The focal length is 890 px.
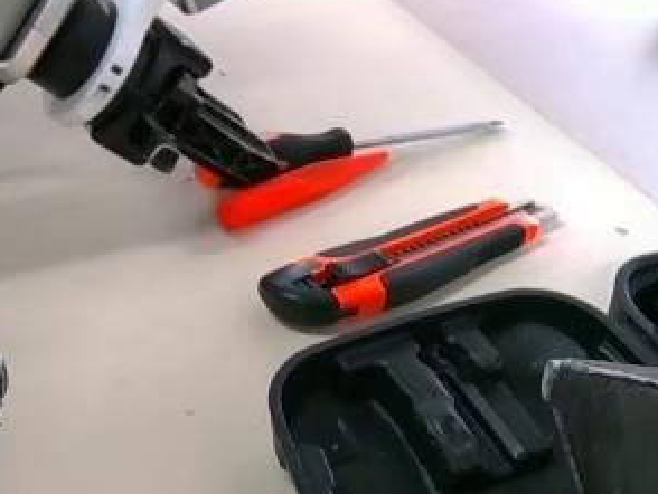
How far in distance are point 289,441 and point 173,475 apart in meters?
0.045

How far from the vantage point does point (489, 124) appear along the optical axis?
0.487 meters

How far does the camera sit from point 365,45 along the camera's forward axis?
0.557 metres

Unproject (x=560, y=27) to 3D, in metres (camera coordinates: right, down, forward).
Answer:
(0.144, -0.136, 0.598)

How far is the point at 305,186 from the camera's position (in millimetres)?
433

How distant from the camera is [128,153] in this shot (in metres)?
0.403

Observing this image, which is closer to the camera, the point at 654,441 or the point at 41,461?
the point at 654,441

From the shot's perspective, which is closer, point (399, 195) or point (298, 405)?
point (298, 405)

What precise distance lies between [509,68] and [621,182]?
122mm

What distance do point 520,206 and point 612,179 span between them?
0.059m

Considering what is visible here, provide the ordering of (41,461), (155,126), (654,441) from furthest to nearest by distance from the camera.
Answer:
1. (155,126)
2. (41,461)
3. (654,441)

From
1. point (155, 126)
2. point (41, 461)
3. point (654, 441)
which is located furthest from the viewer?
point (155, 126)

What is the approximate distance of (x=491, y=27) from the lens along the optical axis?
0.588 meters

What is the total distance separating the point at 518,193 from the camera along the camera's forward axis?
17.54 inches

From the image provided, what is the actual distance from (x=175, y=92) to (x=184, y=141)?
0.081ft

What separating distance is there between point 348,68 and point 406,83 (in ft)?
0.121

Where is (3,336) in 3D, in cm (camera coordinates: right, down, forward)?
(-13.3, 3.6, 34.7)

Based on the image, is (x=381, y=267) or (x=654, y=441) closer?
(x=654, y=441)

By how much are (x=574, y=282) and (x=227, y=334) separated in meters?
0.152

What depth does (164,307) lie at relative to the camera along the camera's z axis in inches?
14.54

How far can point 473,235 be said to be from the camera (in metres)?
0.396

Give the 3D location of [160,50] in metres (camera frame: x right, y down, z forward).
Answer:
(-0.073, -0.084, 0.384)

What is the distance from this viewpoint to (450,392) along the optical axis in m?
0.327
